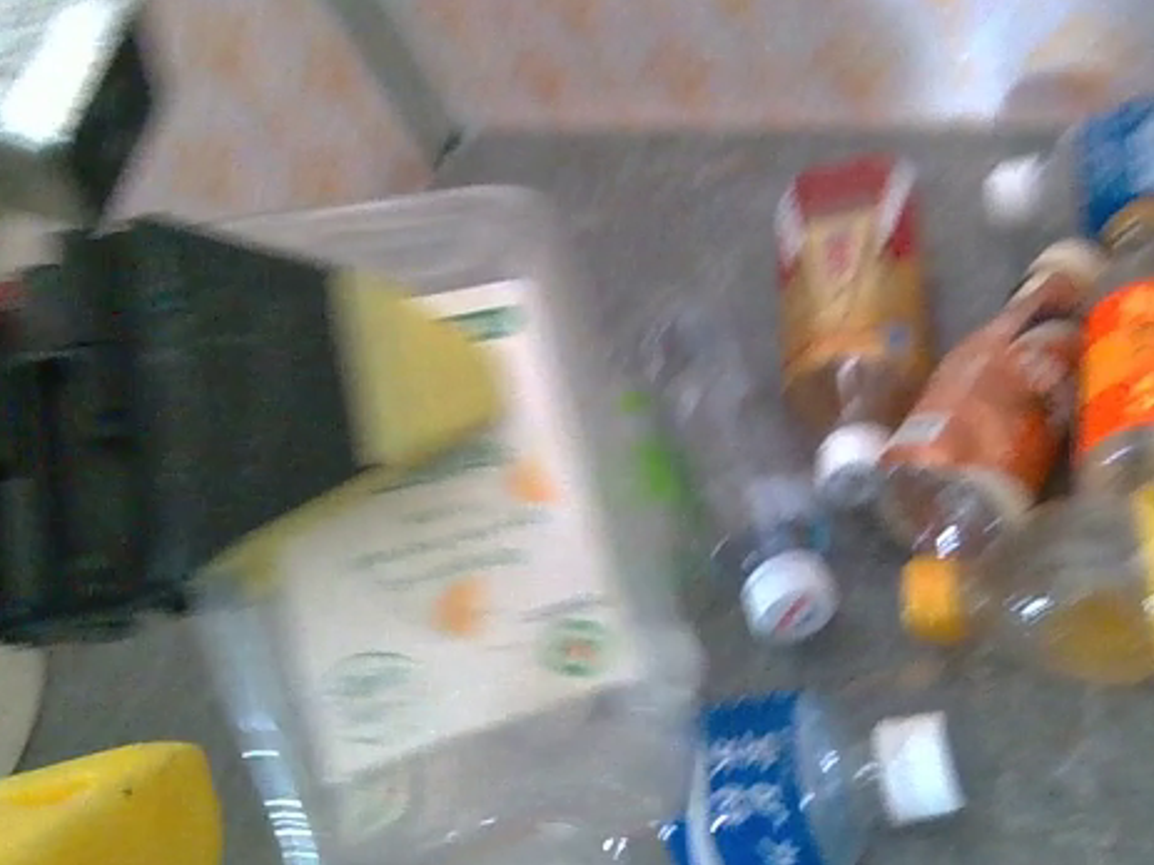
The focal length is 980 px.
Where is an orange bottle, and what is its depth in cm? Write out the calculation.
Pixel: (853, 305)
Edge pixels: (780, 335), (927, 327)
Apparent size = sqrt((927 - 780)^2 + (335 - 327)^2) = 147 px
True size ≈ 6.4 cm
Distance from the camera = focal length * true size / apparent size = 980 * 6.4 / 147 = 42.7 cm
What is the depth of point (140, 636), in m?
0.543
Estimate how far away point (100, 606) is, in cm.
15.2
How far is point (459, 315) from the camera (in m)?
0.200
